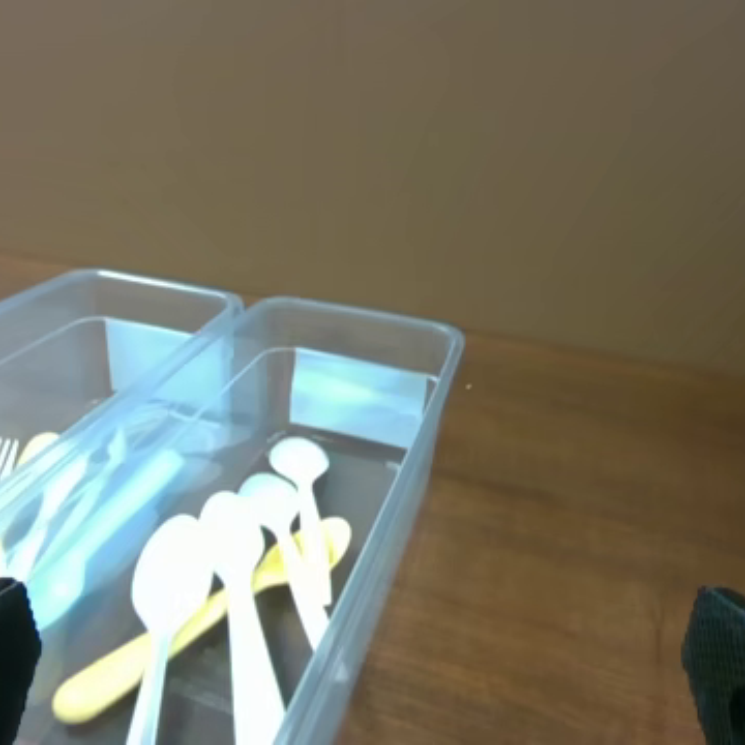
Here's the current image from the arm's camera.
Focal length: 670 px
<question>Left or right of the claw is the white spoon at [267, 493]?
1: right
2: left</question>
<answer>2</answer>
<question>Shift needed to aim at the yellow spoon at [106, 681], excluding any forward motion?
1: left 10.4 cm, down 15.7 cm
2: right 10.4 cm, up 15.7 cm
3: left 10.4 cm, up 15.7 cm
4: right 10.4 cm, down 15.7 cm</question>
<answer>1</answer>
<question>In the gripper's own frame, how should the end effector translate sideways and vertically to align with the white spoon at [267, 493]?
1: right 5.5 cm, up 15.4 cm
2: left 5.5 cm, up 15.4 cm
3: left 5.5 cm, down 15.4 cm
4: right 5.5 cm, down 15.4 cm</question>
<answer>3</answer>
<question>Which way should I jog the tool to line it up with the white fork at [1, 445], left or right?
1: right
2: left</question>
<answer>2</answer>
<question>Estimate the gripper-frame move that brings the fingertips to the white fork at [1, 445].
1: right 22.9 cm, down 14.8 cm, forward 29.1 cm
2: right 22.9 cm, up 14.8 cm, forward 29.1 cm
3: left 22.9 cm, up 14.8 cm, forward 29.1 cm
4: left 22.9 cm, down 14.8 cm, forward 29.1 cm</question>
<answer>4</answer>
